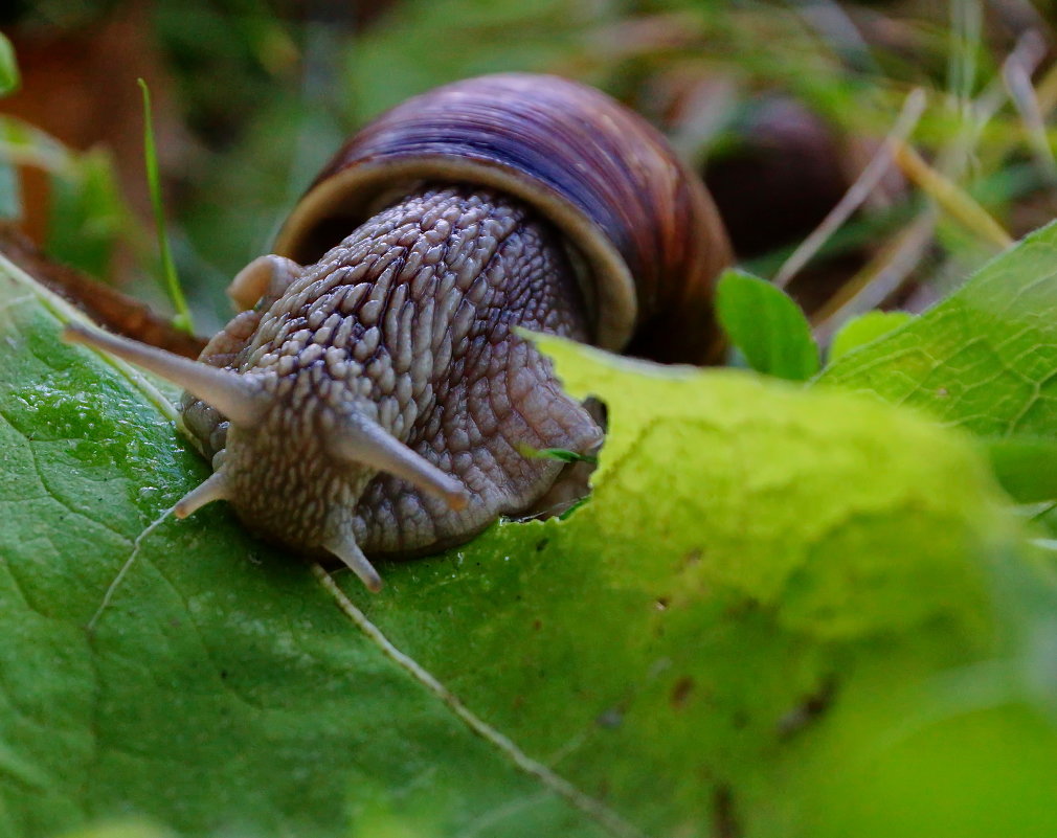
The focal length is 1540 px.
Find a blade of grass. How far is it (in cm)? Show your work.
Pixel: (160, 216)
Endpoints: (138, 81), (183, 330)
Size in the image = √((183 − 138)² + (330 − 81)²) = 253 px
True size ≈ 2.1 cm
Distance = focal length × true size ÷ size in the image = 1540 × 2.1 ÷ 253 = 12.8 cm
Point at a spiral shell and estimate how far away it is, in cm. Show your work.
Pixel: (563, 182)
Endpoints: (360, 131), (728, 261)
Size in the image = √((728 − 360)² + (261 − 131)²) = 390 px
True size ≈ 3.5 cm
Distance = focal length × true size ÷ size in the image = 1540 × 3.5 ÷ 390 = 13.8 cm
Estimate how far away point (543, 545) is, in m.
0.107
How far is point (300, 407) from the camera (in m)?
0.112
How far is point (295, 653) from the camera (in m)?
0.103
